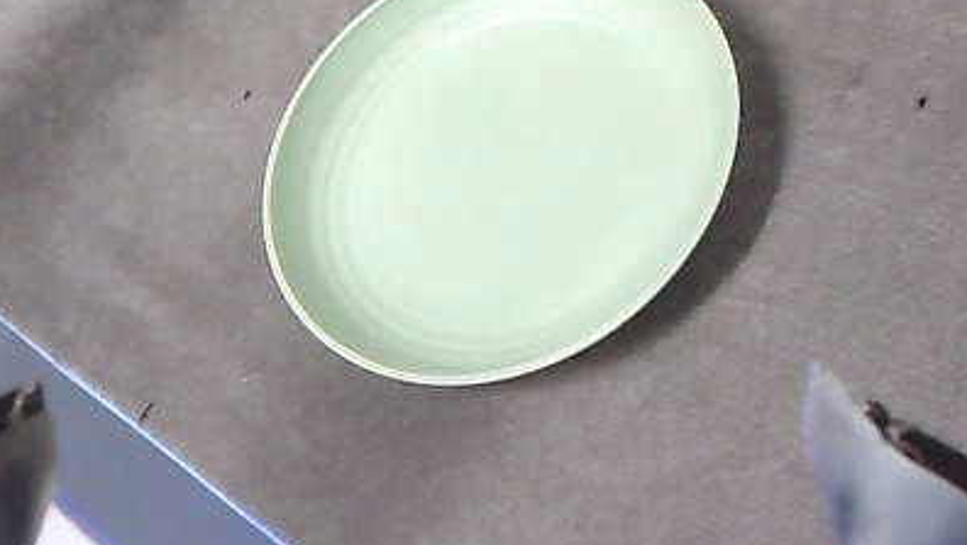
How far are the gripper fingertips from the plate located at (501, 160) (millimetres)? Format: JSON -> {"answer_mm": 322}
